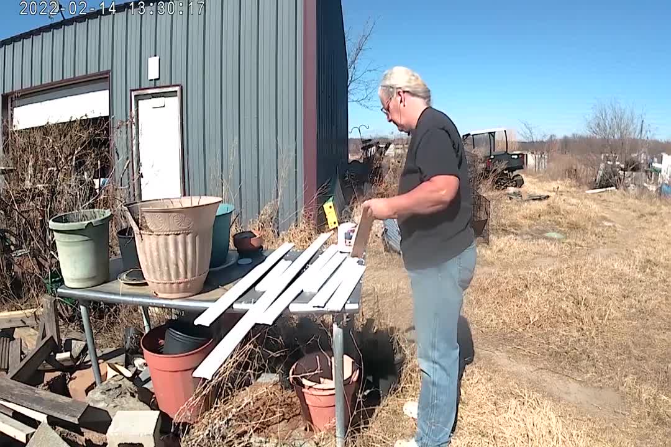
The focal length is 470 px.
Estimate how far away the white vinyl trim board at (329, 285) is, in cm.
237.7
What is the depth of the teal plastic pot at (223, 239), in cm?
276.0
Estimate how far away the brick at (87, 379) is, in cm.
298.0
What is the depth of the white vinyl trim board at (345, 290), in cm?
227.5
